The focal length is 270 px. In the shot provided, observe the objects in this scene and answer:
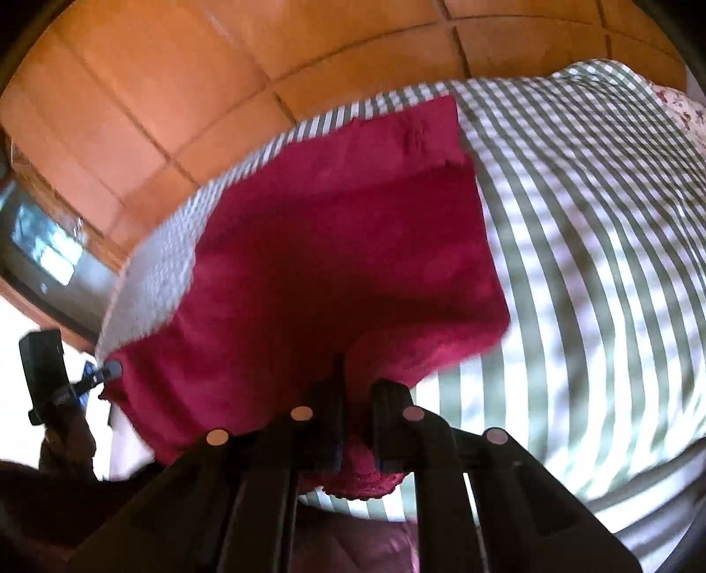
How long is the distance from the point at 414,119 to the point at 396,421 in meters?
0.36

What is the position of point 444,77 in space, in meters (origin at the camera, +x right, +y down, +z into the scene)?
(0.183, -0.446, 0.406)

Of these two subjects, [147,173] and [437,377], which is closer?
[437,377]

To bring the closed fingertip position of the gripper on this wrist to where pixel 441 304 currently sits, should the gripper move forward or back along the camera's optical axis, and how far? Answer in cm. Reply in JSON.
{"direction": "forward", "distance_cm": 5.5}

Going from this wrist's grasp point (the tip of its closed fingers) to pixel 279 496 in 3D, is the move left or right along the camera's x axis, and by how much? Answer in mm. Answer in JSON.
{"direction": "left", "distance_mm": 18}

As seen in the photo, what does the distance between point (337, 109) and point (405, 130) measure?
28.6 cm

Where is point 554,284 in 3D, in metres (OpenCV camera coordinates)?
(0.143, -0.007, 0.158)

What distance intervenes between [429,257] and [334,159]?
0.684ft

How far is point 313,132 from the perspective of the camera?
1.564 ft

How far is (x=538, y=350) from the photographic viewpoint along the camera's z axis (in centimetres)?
14.6

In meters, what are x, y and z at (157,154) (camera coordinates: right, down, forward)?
(-0.585, -0.416, 0.572)

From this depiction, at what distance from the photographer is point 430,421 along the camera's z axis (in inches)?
2.91

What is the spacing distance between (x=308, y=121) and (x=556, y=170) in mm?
501

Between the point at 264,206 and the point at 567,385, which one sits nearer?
the point at 567,385

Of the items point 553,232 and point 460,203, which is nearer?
point 553,232

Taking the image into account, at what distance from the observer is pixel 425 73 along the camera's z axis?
1.333ft

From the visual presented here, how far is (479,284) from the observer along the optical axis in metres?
0.18

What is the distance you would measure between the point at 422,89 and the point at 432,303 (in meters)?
0.43

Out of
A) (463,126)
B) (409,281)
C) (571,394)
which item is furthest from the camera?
(463,126)

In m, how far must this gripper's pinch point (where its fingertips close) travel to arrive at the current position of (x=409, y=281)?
0.10

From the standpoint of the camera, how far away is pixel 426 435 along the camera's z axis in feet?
0.22

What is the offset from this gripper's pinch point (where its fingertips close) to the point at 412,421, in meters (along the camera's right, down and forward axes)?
(0.016, 0.002, -0.055)

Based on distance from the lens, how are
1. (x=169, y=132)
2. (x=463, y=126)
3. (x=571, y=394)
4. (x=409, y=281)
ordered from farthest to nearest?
(x=169, y=132), (x=463, y=126), (x=409, y=281), (x=571, y=394)

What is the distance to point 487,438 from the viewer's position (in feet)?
0.21

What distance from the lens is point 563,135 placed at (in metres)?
0.23

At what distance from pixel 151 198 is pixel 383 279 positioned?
92.4 centimetres

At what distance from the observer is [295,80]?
1.445 ft
